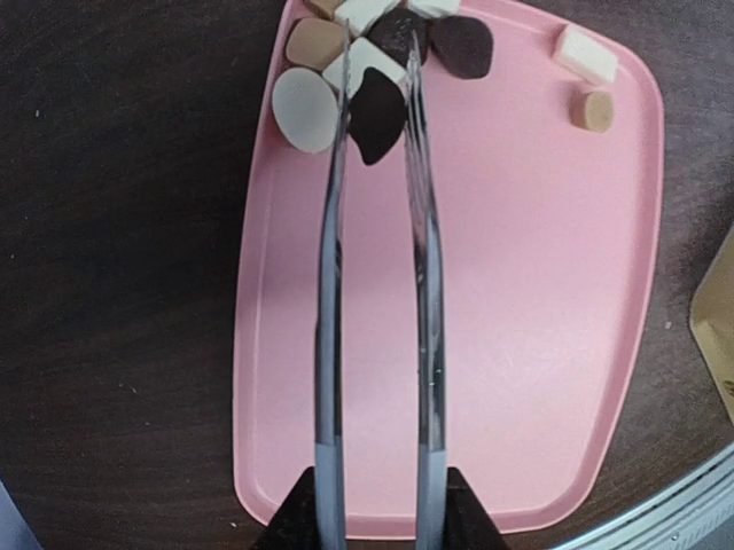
distance from camera to the spot at pixel column 383, row 296 ... 185 millimetres
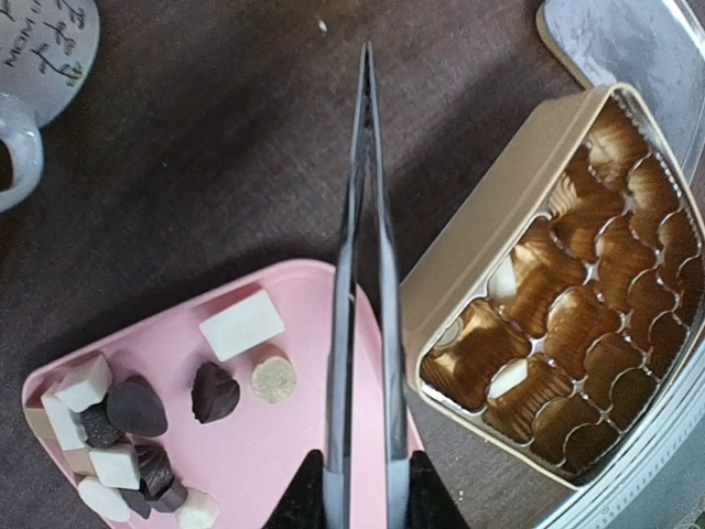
distance from camera to the spot at pixel column 479, row 432 ... 153 millimetres
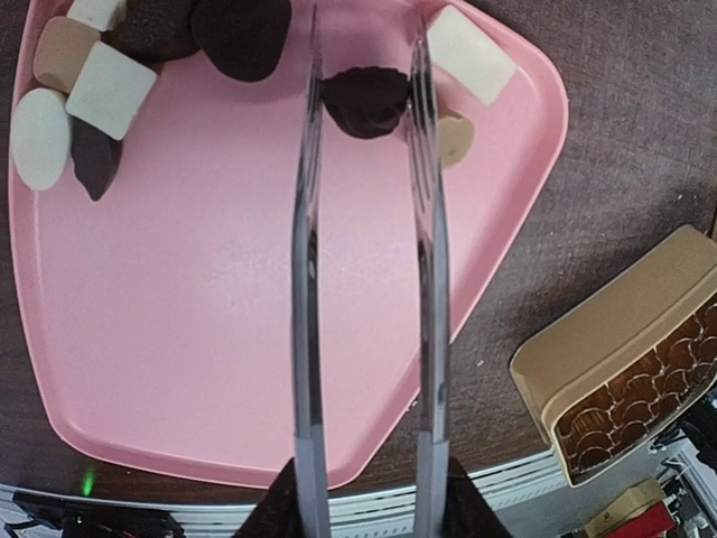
distance from camera to the spot at pixel column 269, row 226 ... 153 millimetres
